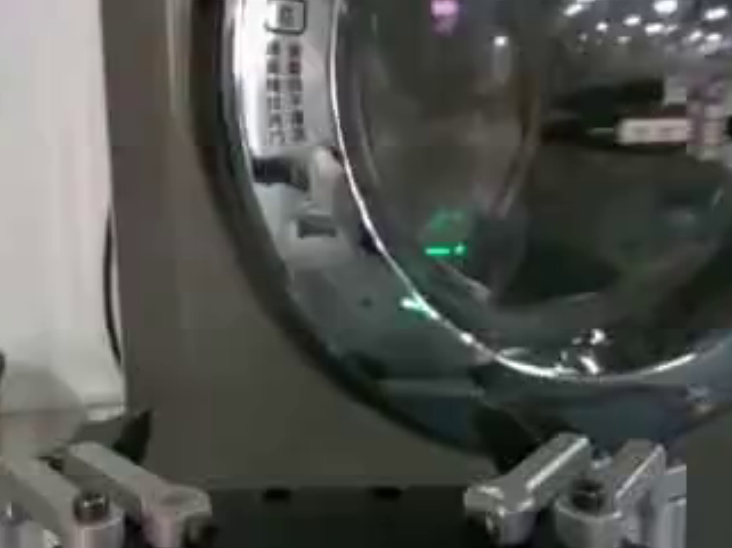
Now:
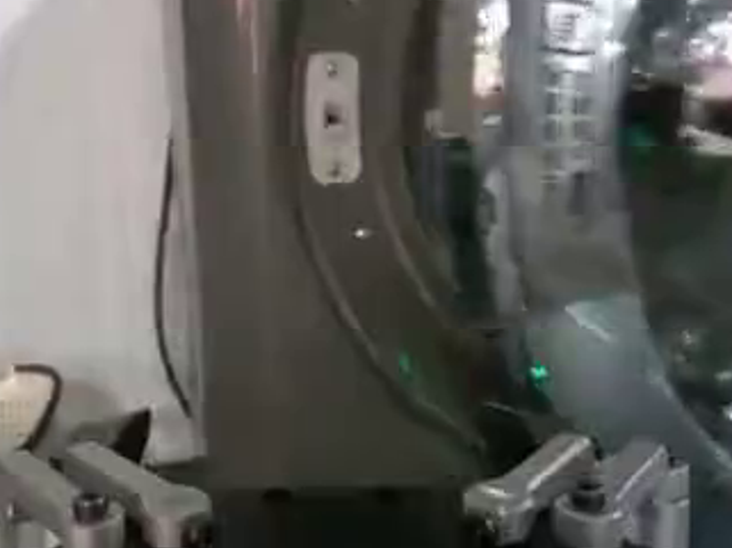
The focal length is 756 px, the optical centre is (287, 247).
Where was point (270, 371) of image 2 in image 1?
[186, 326]
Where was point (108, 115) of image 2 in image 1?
[55, 98]
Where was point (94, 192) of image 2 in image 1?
[41, 176]
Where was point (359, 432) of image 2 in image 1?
[275, 388]
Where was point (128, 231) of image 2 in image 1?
[76, 215]
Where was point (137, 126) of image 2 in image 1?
[85, 110]
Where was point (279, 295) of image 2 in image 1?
[194, 251]
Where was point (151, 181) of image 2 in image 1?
[99, 165]
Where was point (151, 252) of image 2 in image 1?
[99, 236]
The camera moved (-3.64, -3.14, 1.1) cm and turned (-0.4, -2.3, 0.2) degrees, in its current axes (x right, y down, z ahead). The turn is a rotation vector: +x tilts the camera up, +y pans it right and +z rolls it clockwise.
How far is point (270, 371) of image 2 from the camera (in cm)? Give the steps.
Same point in image 1: (186, 326)
Lens distortion: small
Without the rotation = (186, 326) rotated by (0.4, 2.3, -0.2) degrees = (217, 321)
Disparity in x = 217 - 270 = -53 px
Pixels from centre = 217 - 287 = -70 px
Depth = (focal length * move right - pixels from centre * move ahead) / disparity = (756 * (-3.64) - (-70) * 1.1) / (-53) = (-2751.84 - (-77)) / (-53) = -2674.84 / (-53) = 50.5 cm
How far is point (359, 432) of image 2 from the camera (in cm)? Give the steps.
Same point in image 1: (275, 388)
Lens distortion: small
Without the rotation = (275, 388) rotated by (0.4, 2.3, -0.2) degrees = (306, 383)
Disparity in x = 306 - 359 = -53 px
Pixels from centre = 306 - 287 = 19 px
Depth = (focal length * move right - pixels from centre * move ahead) / disparity = (756 * (-3.64) - 19 * 1.1) / (-53) = (-2751.84 - 20.9) / (-53) = -2772.74 / (-53) = 52.3 cm
